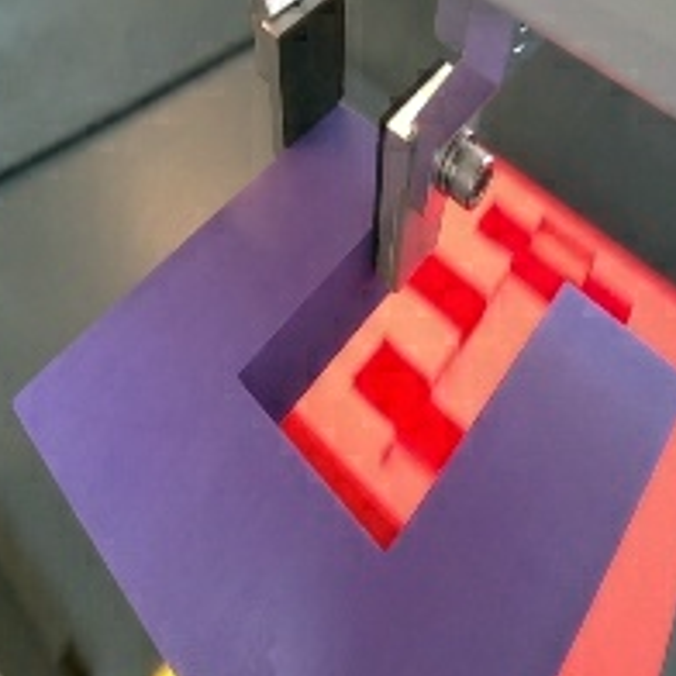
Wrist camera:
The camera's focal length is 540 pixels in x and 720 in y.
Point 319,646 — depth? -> ~96mm
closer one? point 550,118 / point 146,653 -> point 146,653
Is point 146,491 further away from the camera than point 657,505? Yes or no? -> no
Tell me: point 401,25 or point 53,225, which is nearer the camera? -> point 53,225
